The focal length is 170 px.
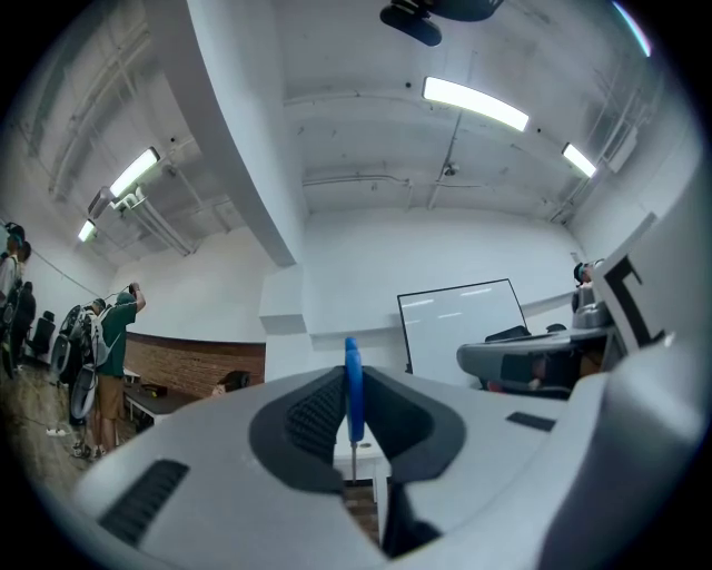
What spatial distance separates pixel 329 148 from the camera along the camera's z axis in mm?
1616

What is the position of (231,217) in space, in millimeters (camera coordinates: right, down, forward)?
(-1783, -975, 2013)

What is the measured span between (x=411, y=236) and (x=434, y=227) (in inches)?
15.90

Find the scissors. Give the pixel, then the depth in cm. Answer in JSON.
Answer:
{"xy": [354, 393], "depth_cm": 9.7}

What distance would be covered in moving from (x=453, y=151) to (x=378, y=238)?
1.43 meters

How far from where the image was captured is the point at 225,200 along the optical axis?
5.807 ft

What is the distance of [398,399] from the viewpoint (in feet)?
0.23

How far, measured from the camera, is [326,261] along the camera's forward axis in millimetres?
1802

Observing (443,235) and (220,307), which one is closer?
(220,307)

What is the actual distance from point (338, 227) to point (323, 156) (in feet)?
2.95

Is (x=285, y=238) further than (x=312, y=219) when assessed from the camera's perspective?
No

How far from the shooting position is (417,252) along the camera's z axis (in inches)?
72.69

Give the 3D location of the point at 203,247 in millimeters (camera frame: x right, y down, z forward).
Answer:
(-2386, -585, 2066)

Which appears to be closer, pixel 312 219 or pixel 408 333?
pixel 408 333

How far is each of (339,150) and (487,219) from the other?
239.2cm

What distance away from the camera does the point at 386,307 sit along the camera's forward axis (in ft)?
5.08

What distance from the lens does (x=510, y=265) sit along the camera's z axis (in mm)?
1757

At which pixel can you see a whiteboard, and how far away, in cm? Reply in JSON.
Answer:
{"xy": [463, 322], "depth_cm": 126.5}

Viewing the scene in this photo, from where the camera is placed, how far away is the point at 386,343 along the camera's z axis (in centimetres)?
154.2
